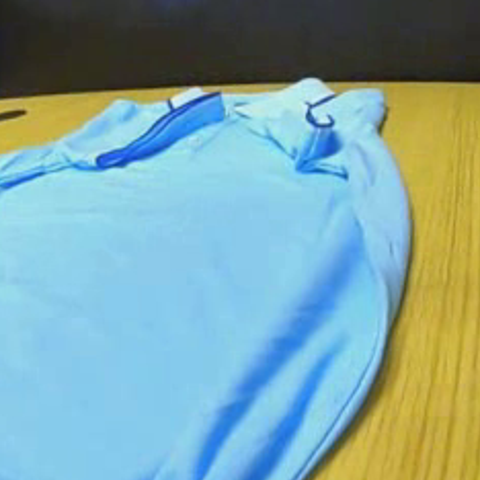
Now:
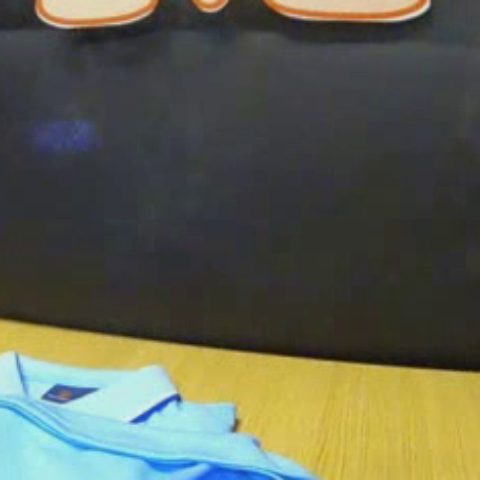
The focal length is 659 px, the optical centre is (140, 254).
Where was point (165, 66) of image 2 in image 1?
out of view
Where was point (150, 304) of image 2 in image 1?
[303, 57]
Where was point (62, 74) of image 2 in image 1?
out of view
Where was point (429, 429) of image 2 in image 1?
out of view
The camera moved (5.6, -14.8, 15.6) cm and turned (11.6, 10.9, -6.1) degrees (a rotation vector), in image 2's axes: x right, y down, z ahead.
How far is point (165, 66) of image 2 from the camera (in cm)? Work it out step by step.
Same point in image 1: out of view, so can't triangulate
Estimated depth ≈ 56.3 cm
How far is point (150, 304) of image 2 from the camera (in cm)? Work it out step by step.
Same point in image 1: (303, 57)
Lens distortion: too large to triangulate
Estimated depth ≈ 63.1 cm
